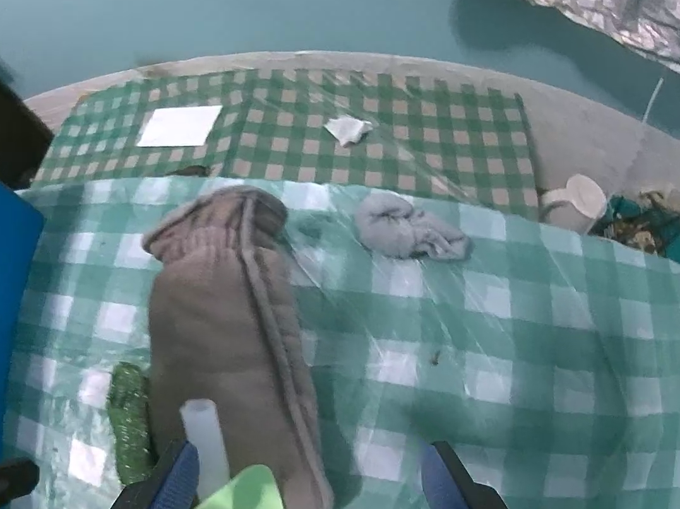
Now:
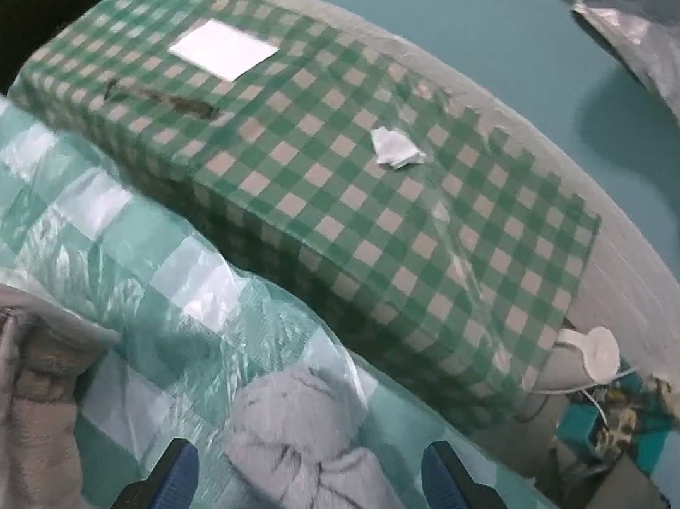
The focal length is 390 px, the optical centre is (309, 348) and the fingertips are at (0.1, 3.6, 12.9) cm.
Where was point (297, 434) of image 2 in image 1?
[391, 203]
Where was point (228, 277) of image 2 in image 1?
[316, 186]
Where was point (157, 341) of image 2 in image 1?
[299, 227]
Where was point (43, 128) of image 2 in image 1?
[154, 178]
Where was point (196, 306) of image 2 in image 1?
[309, 204]
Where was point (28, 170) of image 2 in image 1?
[161, 199]
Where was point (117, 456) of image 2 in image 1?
[304, 293]
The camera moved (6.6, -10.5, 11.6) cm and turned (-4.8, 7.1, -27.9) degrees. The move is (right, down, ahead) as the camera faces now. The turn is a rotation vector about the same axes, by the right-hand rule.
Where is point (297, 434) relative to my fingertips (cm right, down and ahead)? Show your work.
Match in image 1: (391, 203)
Lens distortion: small
Corrected for the turn = (391, 203) rotated by (4.8, -7.1, 27.9) degrees = (411, 215)
Shift in y = 215 - 434 = -219 px
Pixels from centre = 215 - 348 = -133 px
Depth = (focal length · move down - pixels from centre · move ahead) / shift = (390 · (-10.5) - (-133) · 11.6) / (-219) = (-4095 - (-1542.8)) / (-219) = -2552.2 / (-219) = 11.7 cm
Right of the camera = (x - centre x) · depth / focal length = (297 - 309) · 11.7 / 390 = -0.4 cm
Down from the camera = (y - centre y) · depth / focal length = (434 - 348) · 11.7 / 390 = 2.6 cm
From the fingertips = (right, down, depth) - fingertips = (-0.4, 2.6, 11.7) - (0.1, 3.6, 12.9) = (-0.5, -1.0, -1.2) cm
Between the fingers? maybe
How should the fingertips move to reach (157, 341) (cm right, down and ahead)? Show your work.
Match in image 1: (299, 227)
Lens distortion: small
Corrected for the turn = (299, 227) rotated by (4.8, -7.1, 27.9) degrees = (319, 189)
Shift in x = 319 - 157 = 162 px
Pixels from centre = 319 - 309 = 10 px
Depth = (focal length · move right - pixels from centre · move ahead) / shift = (390 · 6.6 - 10 · 11.6) / 162 = (2574 - 116) / 162 = 2458 / 162 = 15.2 cm
Right of the camera ≈ -6.2 cm
Down from the camera ≈ -0.3 cm
From the fingertips = (right, down, depth) - fingertips = (-6.2, -0.3, 15.2) - (0.1, 3.6, 12.9) = (-6.3, -3.9, 2.3) cm
Between the fingers? no
